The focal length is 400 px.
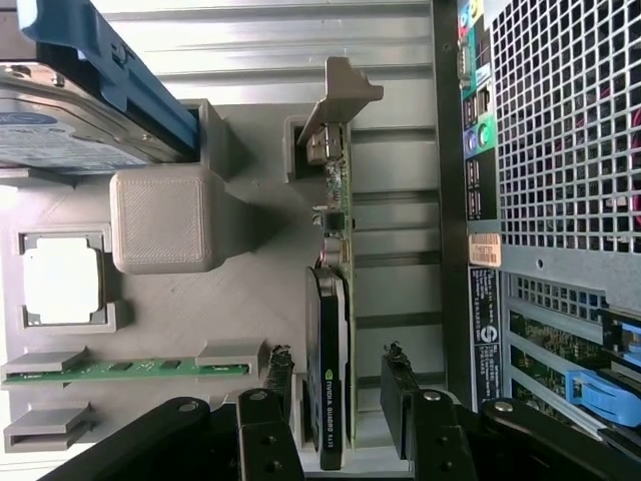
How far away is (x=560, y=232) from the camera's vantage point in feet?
0.491

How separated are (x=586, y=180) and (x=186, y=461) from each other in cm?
14.9

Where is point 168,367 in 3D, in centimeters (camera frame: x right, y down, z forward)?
(-8.9, 7.2, 23.0)

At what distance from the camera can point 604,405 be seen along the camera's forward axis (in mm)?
122

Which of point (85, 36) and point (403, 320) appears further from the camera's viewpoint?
point (403, 320)

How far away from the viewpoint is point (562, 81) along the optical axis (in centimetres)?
14.5

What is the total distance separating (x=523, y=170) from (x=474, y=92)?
0.210 feet

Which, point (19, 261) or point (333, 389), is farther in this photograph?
point (19, 261)

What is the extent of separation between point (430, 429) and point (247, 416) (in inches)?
1.65

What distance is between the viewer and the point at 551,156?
153mm

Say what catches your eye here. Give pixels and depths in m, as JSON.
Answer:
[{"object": "grey block", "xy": [164, 220], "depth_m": 0.105}, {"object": "gpu", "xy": [329, 341], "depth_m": 0.172}]

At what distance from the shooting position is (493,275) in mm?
236

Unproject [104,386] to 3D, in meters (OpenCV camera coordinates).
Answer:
(-0.135, 0.089, 0.245)

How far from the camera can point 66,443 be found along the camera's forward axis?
0.221 m

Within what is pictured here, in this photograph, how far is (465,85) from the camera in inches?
8.70

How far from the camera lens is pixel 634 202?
4.53 inches

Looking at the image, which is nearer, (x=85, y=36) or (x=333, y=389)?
(x=85, y=36)

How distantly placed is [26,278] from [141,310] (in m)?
0.065
